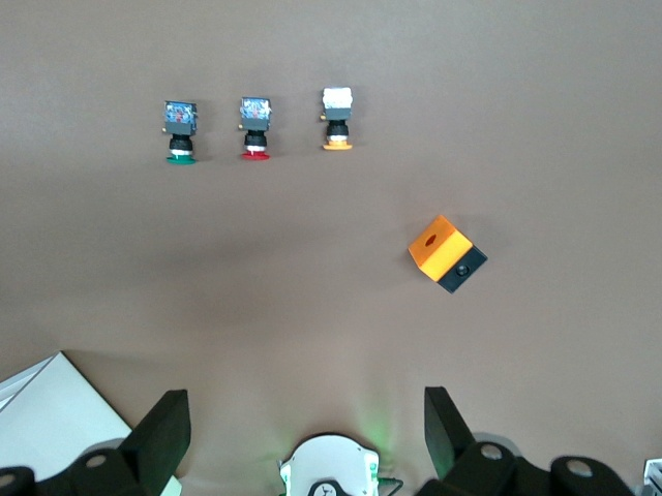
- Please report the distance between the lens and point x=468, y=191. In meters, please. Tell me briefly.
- Point x=468, y=191 sits 0.579 meters from the camera.
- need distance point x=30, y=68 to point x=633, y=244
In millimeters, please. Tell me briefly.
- The estimated distance from point x=633, y=244 to point x=30, y=68 is 885 millimeters.
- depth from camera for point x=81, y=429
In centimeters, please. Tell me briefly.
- The distance from the camera to point x=81, y=429 is 61.1 centimeters.
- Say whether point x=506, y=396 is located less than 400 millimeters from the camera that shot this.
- No.
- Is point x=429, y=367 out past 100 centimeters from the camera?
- No.
